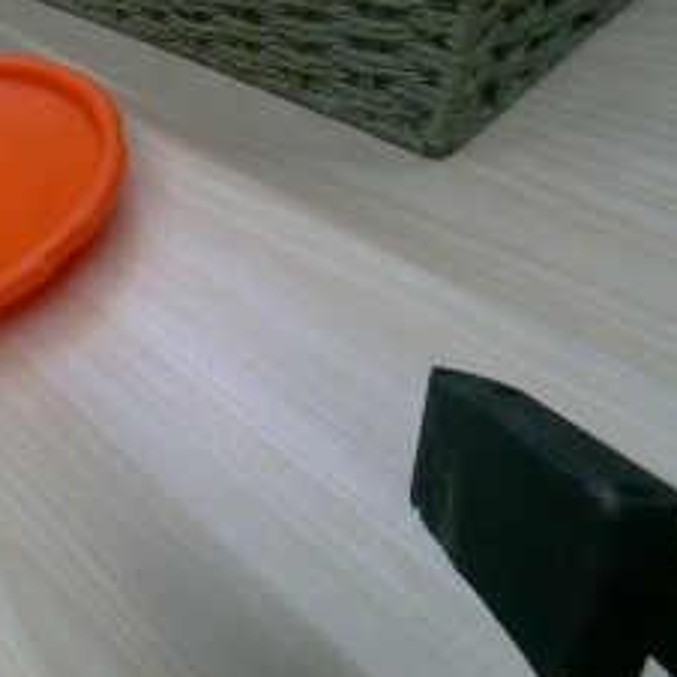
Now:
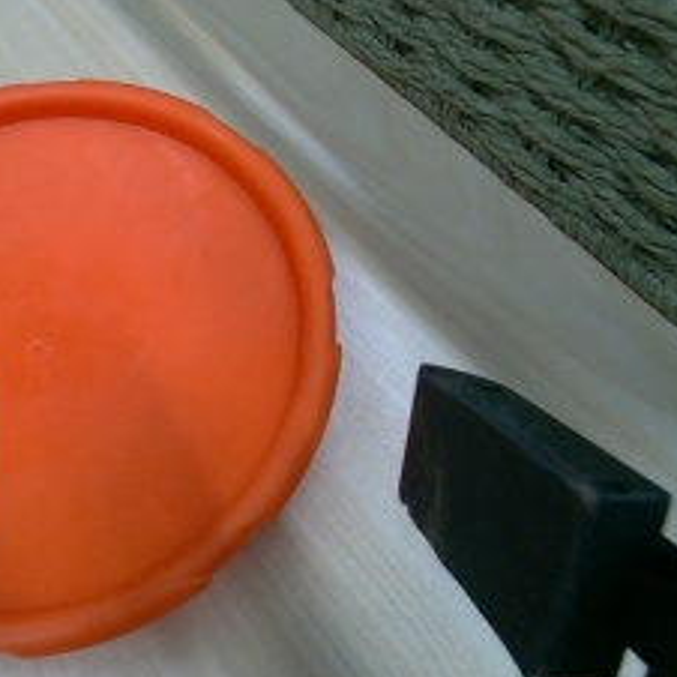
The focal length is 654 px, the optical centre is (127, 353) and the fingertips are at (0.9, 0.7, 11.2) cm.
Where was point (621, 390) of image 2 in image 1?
[315, 158]
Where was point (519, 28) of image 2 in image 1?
out of view
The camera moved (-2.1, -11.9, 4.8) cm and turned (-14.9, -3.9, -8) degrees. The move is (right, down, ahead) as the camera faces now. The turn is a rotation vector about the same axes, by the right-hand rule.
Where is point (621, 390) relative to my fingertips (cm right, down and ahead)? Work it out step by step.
Match in image 1: (315, 158)
Lens distortion: small
Corrected for the turn = (315, 158) rotated by (14.9, 3.9, 8) degrees = (432, -18)
Disparity in y = -18 − 390 = -408 px
Pixels from centre = -18 − 353 = -371 px
Depth = (focal length × move down − pixels from centre × move ahead) ÷ disparity = (654 × (-11.9) − (-371) × 4.8) ÷ (-408) = (-7782.6 − (-1780.8)) ÷ (-408) = -6001.8 ÷ (-408) = 14.7 cm
Right of the camera = (x − centre x) × depth ÷ focal length = (621 − 127) × 14.7 ÷ 654 = 11.1 cm
Down from the camera = (y − centre y) × depth ÷ focal length = (390 − 353) × 14.7 ÷ 654 = 0.8 cm
Offset = (right, down, depth) − fingertips = (11.1, 0.8, 14.7) − (0.9, 0.7, 11.2) = (10.2, 0.1, 3.5) cm
If I closed now, would that point be between the fingertips? no
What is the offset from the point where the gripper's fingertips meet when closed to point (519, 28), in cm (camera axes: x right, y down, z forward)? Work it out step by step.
Match in image 1: out of view, so can't triangulate
Depth by eye ≈ 14.4 cm
Right of the camera = (x − centre x) × depth ÷ focal length = (519 − 127) × 14.4 ÷ 654 = 8.6 cm
Down from the camera = (y − centre y) × depth ÷ focal length = (28 − 353) × 14.4 ÷ 654 = -7.2 cm
Offset = (right, down, depth) − fingertips = (8.6, -7.2, 14.4) − (0.9, 0.7, 11.2) = (7.7, -7.9, 3.2) cm
If I closed now, would that point be between the fingertips? no
